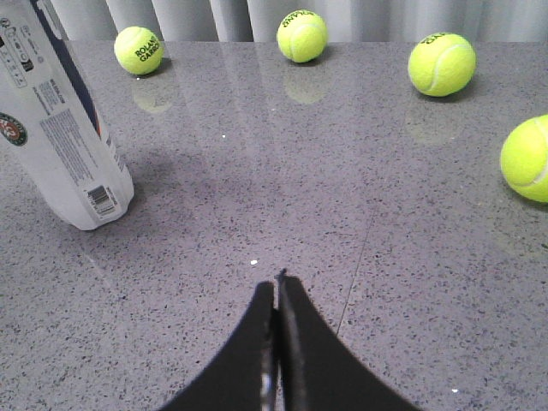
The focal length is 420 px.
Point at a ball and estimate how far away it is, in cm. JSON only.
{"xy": [527, 157], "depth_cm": 30.5}
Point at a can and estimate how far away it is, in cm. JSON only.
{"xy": [68, 145], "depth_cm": 32.6}
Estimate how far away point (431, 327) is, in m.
0.259
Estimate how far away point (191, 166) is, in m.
0.437
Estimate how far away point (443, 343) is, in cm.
25.0
